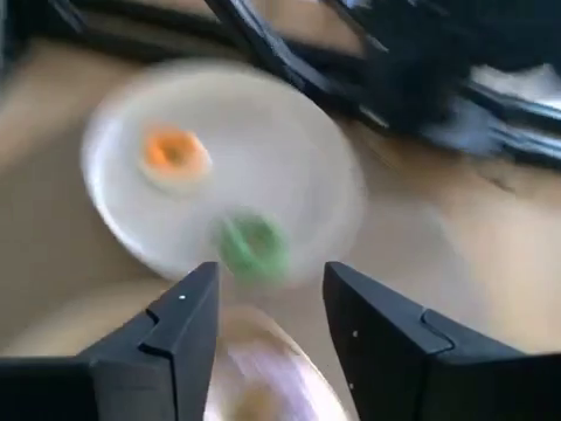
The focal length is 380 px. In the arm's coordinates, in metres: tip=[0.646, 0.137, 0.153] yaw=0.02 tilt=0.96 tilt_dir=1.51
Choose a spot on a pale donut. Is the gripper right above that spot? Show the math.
Pale donut: at (253, 374)
Spot straight below the gripper: (238, 361)
Error right in the picture ≈ 0.006 m
Error up in the picture ≈ -0.007 m
Picture right, in the arm's axes = (cos(yaw), sin(yaw)) = (cos(0.02), sin(0.02)) = (1.000, 0.020)
Picture up, in the arm's axes = (-sin(yaw), cos(yaw)) = (-0.020, 1.000)
Move = error right × picture right + error up × picture up = 0.006 × (1.000, 0.020) + (-0.007) × (-0.020, 1.000) = (0.006, -0.007) m
Target = tip + move = (0.646, 0.137) + (0.006, -0.007) = (0.652, 0.130) m
Length of the move = √(0.006² + (-0.007)²) = 0.009 m
Lined up (within 0.02 m)? 0.009 < 0.02, so yes
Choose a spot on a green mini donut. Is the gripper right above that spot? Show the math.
Green mini donut: at (253, 241)
Spot straight below the gripper: (238, 361)
Error right in the picture ≈ 0.011 m
Error up in the picture ≈ 0.079 m
Picture right, in the arm's axes = (cos(yaw), sin(yaw)) = (cos(0.02), sin(0.02)) = (1.000, 0.020)
Picture up, in the arm's axes = (-sin(yaw), cos(yaw)) = (-0.020, 1.000)
Move = error right × picture right + error up × picture up = 0.011 × (1.000, 0.020) + 0.079 × (-0.020, 1.000) = (0.009, 0.079) m
Target = tip + move = (0.646, 0.137) + (0.009, 0.079) = (0.655, 0.216) m
Length of the move = √(0.009² + 0.079²) = 0.080 m
Lined up (within 0.02 m)? 0.080 ≥ 0.02, so no
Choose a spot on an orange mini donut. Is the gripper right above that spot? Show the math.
Orange mini donut: at (174, 154)
Spot straight below the gripper: (238, 361)
Error right in the picture ≈ -0.048 m
Error up in the picture ≈ 0.147 m
Picture right, in the arm's axes = (cos(yaw), sin(yaw)) = (cos(0.02), sin(0.02)) = (1.000, 0.020)
Picture up, in the arm's axes = (-sin(yaw), cos(yaw)) = (-0.020, 1.000)
Move = error right × picture right + error up × picture up = -0.048 × (1.000, 0.020) + 0.147 × (-0.020, 1.000) = (-0.051, 0.146) m
Target = tip + move = (0.646, 0.137) + (-0.051, 0.146) = (0.595, 0.283) m
Length of the move = √((-0.051)² + 0.146²) = 0.155 m
Lined up (within 0.02 m)? 0.155 ≥ 0.02, so no
